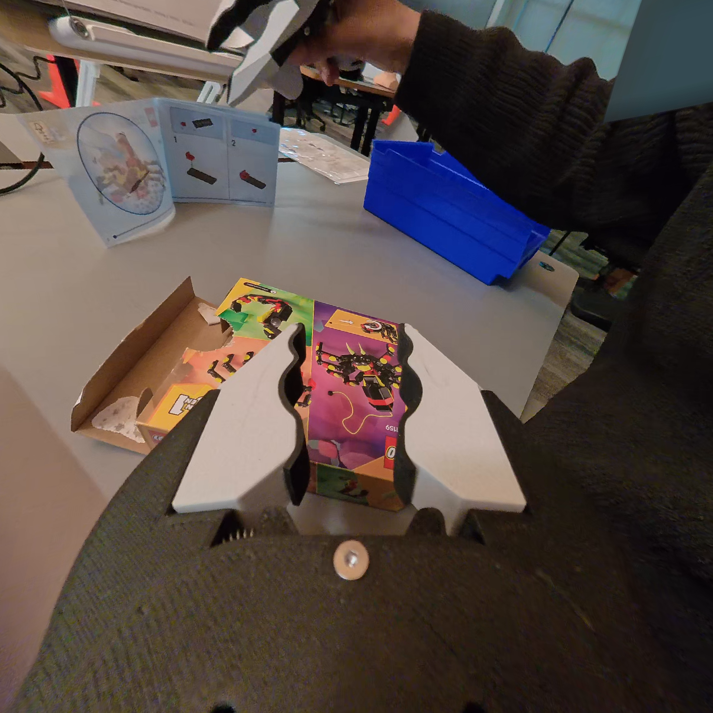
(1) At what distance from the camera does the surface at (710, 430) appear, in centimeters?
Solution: Roughly 16.0 cm
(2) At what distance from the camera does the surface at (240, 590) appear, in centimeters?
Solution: Roughly 4.7 cm
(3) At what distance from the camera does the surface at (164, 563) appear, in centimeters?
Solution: Roughly 5.3 cm
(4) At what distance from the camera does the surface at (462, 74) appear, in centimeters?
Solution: Roughly 29.2 cm
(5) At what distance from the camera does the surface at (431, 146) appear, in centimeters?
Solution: Roughly 59.1 cm
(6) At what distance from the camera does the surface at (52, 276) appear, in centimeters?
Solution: Roughly 24.8 cm
